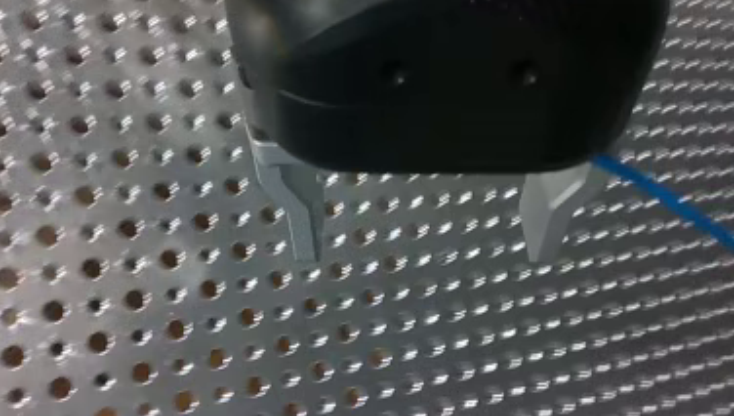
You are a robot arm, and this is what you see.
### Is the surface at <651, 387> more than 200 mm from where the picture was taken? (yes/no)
Yes.

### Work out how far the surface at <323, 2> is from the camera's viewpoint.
~74 mm.

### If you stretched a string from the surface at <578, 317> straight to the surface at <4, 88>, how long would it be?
~288 mm.

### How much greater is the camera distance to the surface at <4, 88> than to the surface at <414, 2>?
~162 mm.

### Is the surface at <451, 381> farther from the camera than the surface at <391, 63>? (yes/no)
Yes.

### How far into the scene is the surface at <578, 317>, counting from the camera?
~318 mm.

